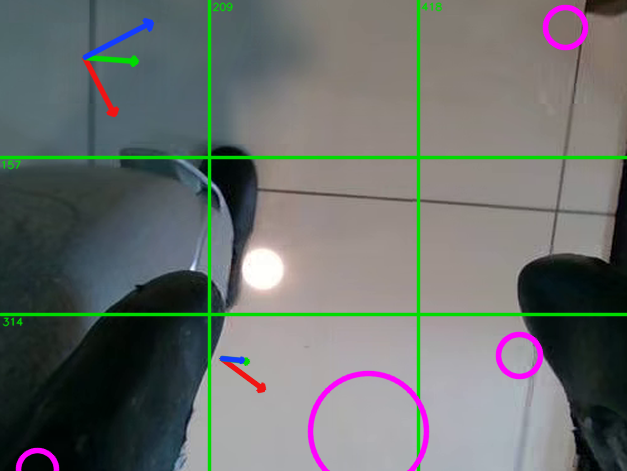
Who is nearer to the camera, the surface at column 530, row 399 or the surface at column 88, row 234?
the surface at column 88, row 234

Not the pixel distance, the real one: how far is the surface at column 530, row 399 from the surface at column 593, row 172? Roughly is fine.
about 12 inches

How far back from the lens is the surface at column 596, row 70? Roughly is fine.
about 23 inches

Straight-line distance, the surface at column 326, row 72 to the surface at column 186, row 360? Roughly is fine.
about 21 inches

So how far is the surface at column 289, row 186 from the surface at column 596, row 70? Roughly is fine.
about 16 inches

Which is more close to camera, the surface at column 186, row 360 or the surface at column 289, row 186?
the surface at column 186, row 360

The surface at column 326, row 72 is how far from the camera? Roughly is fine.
about 23 inches

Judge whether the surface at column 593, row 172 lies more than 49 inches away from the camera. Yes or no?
no

